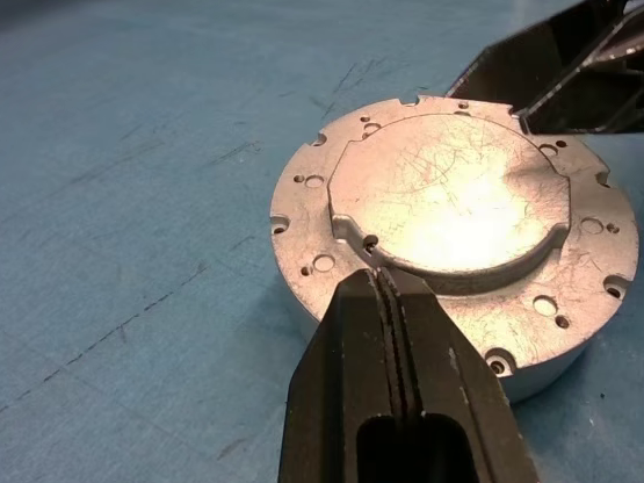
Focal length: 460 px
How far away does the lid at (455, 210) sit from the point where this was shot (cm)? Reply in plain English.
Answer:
11.5 cm from the camera.
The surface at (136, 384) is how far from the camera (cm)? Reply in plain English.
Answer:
The surface at (136, 384) sits about 13.4 cm away.
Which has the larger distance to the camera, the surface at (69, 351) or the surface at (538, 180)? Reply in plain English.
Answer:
The surface at (69, 351) is further away.
